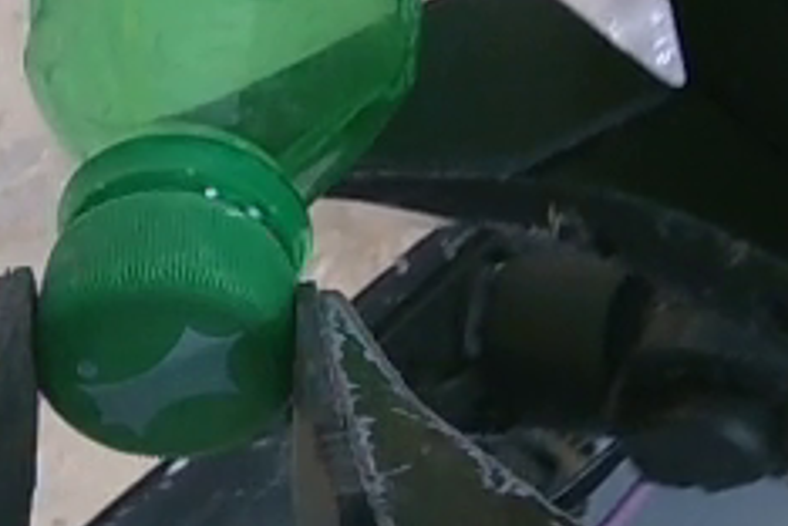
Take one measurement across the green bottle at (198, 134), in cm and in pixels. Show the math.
Real size ≈ 4.8 cm
Endpoints: (57, 139), (377, 128)
Apparent size = √((377 − 57)² + (139 − 128)²) = 320 px
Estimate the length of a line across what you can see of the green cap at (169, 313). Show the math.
Real size ≈ 3.5 cm
Endpoints: (152, 452), (192, 134)
Apparent size = √((192 − 152)² + (452 − 134)²) = 321 px
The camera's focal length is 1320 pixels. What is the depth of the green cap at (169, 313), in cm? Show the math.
Distance from the camera = focal length × real size / apparent size = 1320 × 3.5 / 321 = 14.4 cm
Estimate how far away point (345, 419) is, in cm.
9.9
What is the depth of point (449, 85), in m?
0.226
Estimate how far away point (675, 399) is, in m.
0.381
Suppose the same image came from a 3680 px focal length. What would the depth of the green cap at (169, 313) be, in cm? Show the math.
Distance from the camera = focal length × real size / apparent size = 3680 × 3.5 / 321 = 40.1 cm
